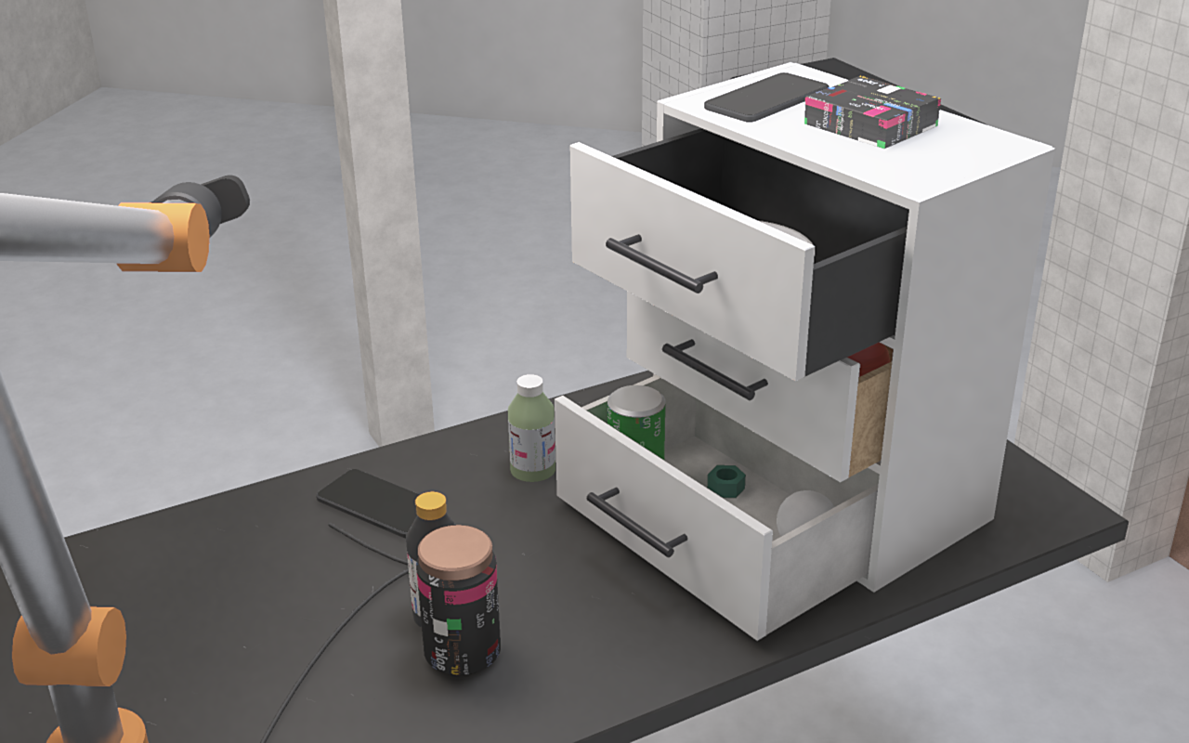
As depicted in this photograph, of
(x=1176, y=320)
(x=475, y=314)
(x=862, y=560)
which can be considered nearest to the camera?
(x=862, y=560)

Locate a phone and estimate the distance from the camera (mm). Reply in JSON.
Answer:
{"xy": [372, 501], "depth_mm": 1635}

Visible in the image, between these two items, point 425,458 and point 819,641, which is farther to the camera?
point 425,458

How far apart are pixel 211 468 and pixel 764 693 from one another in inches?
52.96

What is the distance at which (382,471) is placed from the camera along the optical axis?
5.585ft

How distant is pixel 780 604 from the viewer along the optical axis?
1418 mm

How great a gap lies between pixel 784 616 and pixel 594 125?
3634 mm

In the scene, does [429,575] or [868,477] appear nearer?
[429,575]

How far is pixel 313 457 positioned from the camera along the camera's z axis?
3110 millimetres

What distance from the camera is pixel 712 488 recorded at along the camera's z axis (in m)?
1.63

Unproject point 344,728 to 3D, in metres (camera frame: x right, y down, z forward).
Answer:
(-0.238, 0.339, 1.328)

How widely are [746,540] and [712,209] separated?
0.33 m

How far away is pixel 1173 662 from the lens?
2.51m

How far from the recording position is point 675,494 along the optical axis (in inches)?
56.75

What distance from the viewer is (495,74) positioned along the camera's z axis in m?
4.89

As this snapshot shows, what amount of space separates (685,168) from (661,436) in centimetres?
30.2

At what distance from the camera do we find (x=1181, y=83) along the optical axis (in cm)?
226.4

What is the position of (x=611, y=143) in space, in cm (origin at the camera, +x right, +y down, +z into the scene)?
(5.9, -77.7, 476.4)

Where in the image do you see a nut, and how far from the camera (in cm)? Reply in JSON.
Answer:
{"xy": [726, 481], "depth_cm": 161.9}
